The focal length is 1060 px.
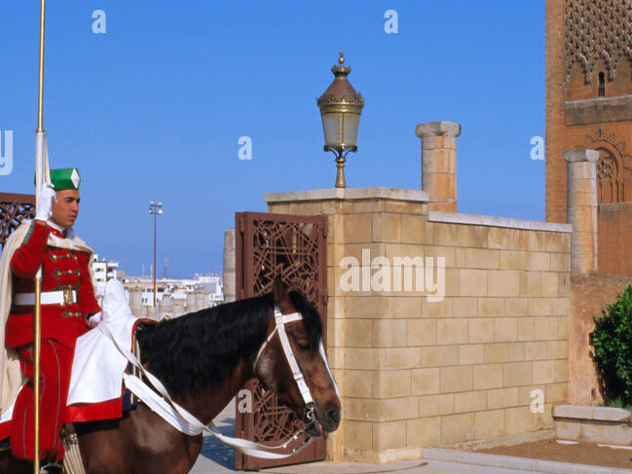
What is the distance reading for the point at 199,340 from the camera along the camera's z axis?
16.7ft

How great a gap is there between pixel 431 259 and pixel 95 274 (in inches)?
290

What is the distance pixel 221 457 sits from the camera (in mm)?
12959

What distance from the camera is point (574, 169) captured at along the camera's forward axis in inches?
1081

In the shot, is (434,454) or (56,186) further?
(434,454)

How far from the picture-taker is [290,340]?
16.1 feet

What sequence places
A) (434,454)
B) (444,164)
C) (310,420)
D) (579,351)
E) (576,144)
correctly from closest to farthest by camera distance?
(310,420) → (434,454) → (579,351) → (444,164) → (576,144)

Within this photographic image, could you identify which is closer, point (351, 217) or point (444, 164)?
point (351, 217)

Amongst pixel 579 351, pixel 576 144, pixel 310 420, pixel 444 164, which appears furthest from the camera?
pixel 576 144

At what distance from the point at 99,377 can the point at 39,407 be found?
33 centimetres

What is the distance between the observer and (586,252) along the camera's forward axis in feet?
89.5

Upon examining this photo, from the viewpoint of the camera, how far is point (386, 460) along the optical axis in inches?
470

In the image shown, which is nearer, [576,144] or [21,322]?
[21,322]

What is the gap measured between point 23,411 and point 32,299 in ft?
1.81

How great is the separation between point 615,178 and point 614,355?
3034 cm

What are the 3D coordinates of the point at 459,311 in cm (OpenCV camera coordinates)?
(175, 92, 1288)

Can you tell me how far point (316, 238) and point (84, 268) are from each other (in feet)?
23.1

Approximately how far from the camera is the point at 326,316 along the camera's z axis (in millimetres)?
12355

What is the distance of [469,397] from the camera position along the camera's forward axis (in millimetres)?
13005

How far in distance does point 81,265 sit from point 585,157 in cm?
2352

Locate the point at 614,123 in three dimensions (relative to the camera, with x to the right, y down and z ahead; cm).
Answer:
(1235, -472, 4348)

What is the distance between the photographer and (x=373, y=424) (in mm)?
11931

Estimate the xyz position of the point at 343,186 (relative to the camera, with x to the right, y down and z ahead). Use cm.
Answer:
(33, -59, 1260)
